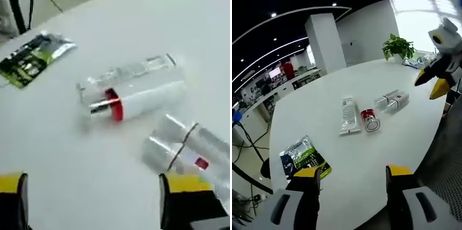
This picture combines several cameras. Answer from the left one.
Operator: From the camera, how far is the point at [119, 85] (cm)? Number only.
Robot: 27.7
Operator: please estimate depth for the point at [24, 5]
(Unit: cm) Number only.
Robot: 170.9
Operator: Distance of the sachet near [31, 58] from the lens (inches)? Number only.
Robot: 15.0
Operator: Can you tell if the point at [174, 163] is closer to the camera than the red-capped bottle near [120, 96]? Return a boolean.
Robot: true
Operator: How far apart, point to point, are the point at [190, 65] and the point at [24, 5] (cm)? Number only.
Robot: 198.6
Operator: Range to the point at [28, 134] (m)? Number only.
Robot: 0.271
